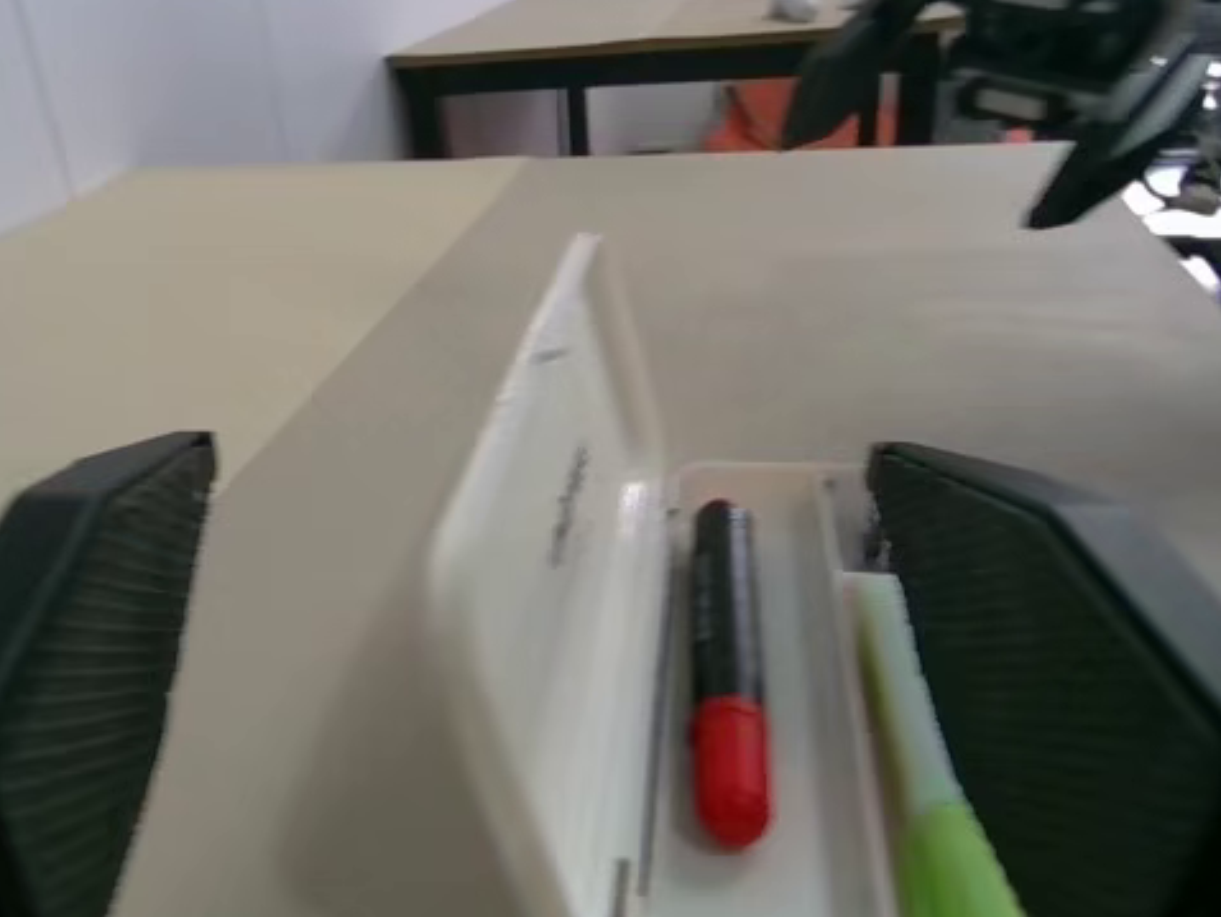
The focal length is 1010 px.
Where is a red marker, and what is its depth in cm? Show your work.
Location: (726, 662)
Opposite edges: (692, 676), (761, 672)
Size in the image = √((761 − 692)² + (676 − 672)²) = 69 px
Real size ≈ 1.7 cm
Depth = focal length × real size / size in the image = 1010 × 1.7 / 69 = 24.9 cm
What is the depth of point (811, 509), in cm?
32.2
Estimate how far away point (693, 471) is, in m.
0.34
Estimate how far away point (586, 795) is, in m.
0.21
